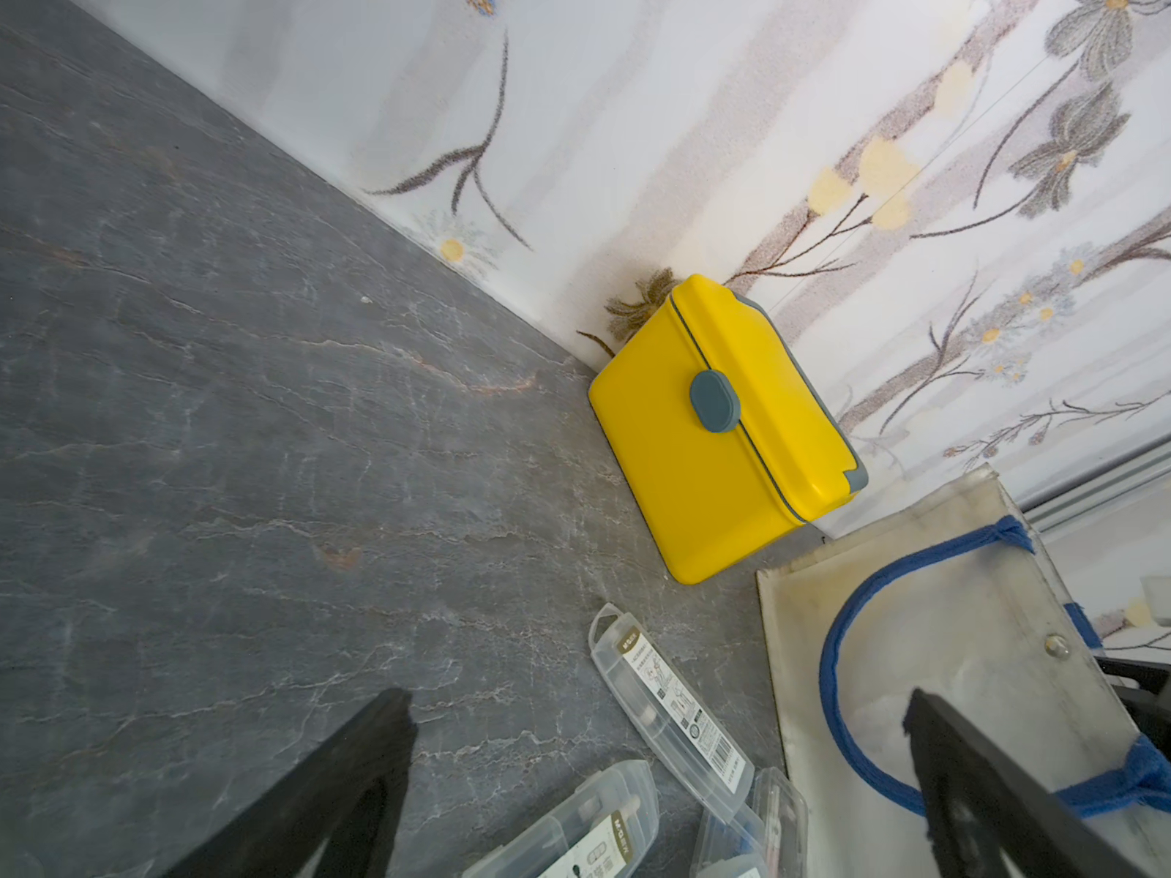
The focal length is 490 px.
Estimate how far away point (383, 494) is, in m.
0.27
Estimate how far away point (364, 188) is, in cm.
40.7
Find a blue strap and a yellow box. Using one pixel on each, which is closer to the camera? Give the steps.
Blue strap: pixel (1142, 781), depth ≈ 23.9 cm
Yellow box: pixel (738, 459), depth ≈ 36.9 cm
Depths: 23.9 < 36.9
Closer to the camera: blue strap
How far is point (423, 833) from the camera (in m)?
0.21
